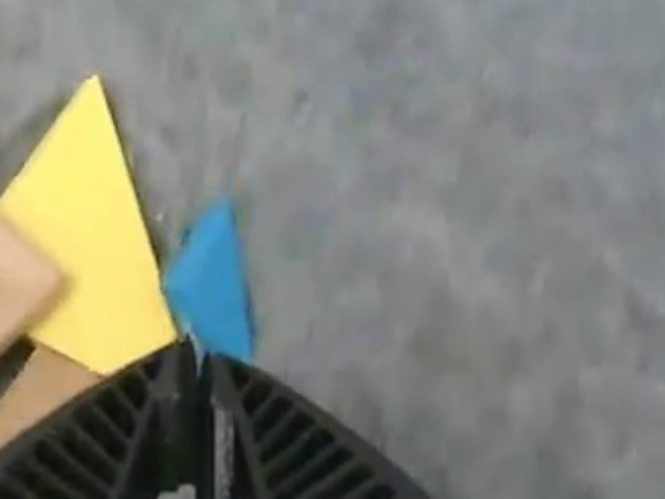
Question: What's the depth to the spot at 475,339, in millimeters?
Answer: 257

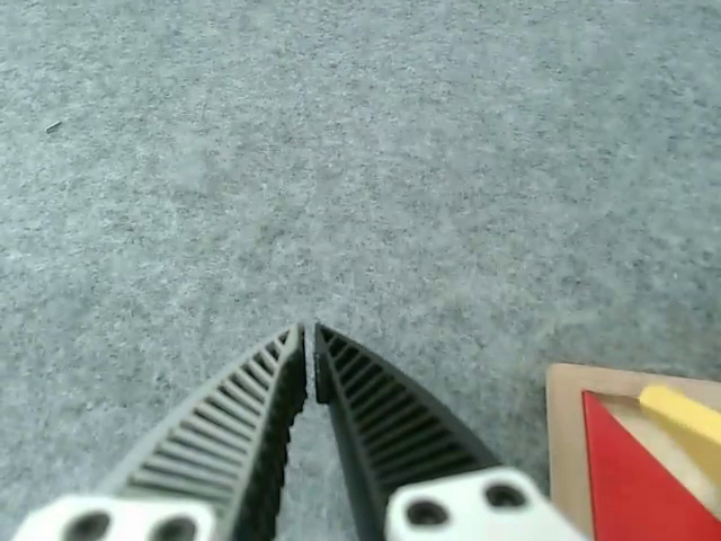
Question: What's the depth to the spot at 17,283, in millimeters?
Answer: 217

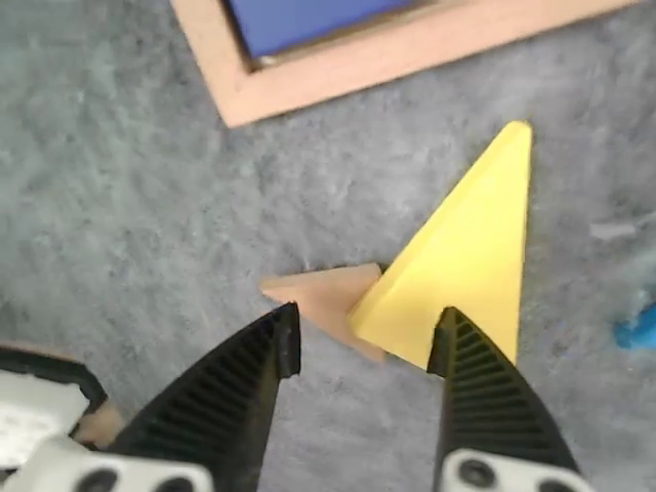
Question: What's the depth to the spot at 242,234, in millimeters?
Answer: 135

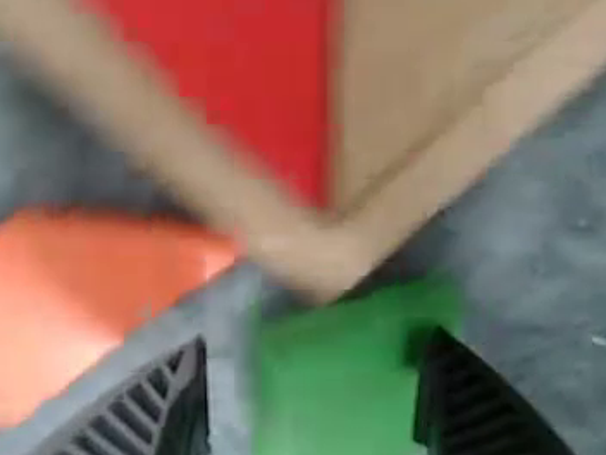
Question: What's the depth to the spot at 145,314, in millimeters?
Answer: 121

